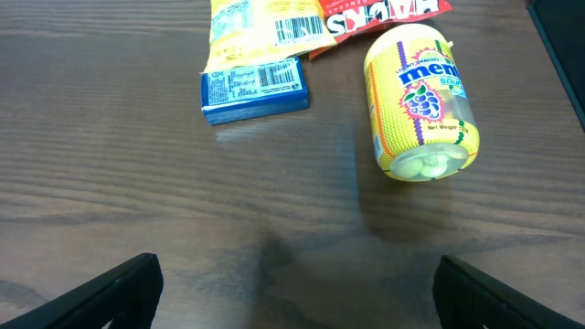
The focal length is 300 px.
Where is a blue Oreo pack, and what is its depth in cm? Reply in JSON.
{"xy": [254, 90], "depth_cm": 21.4}
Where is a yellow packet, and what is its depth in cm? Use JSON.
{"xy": [265, 30], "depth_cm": 23.5}
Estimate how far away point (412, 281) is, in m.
0.167
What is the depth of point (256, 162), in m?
0.211
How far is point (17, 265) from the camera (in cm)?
18.8
